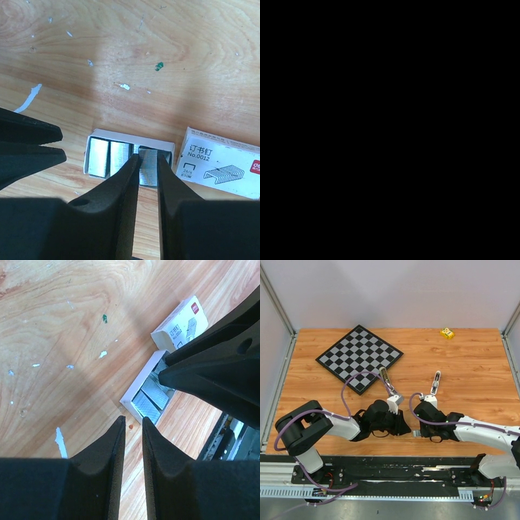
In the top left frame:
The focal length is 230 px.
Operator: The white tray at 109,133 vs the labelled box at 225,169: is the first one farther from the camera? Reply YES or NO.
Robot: YES
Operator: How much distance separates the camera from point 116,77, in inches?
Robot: 5.9 inches
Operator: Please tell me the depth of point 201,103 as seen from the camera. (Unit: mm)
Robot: 142 millimetres
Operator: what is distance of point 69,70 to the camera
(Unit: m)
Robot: 0.156 metres
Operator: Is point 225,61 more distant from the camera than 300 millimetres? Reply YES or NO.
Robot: NO
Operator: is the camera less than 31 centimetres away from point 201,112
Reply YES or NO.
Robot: YES
